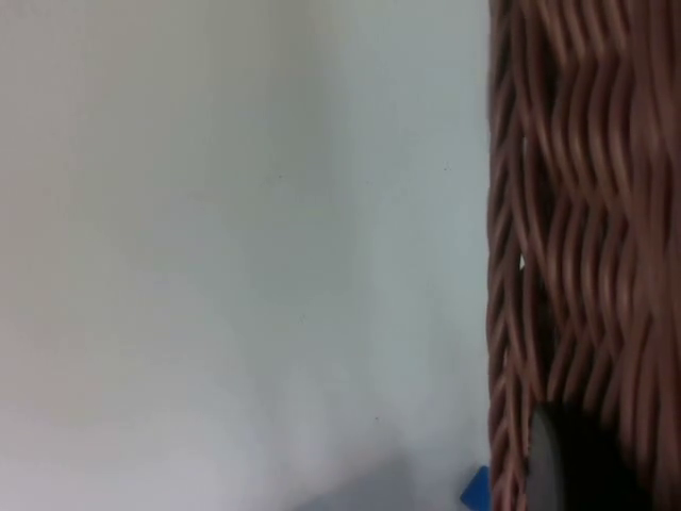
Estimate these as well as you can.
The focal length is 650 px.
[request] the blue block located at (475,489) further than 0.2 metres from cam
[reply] Yep.
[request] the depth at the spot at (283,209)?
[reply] About 0.379 metres.
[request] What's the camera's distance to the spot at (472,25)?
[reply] About 0.439 metres.
